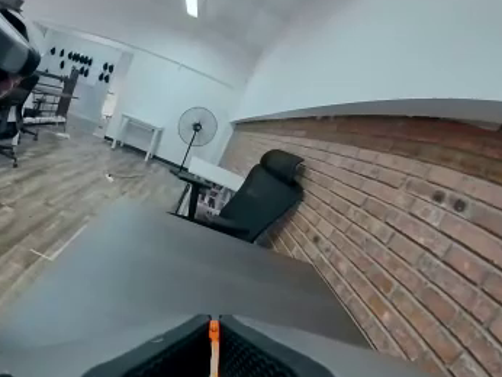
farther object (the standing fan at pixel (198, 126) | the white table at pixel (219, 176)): the standing fan
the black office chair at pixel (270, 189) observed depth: 132 cm
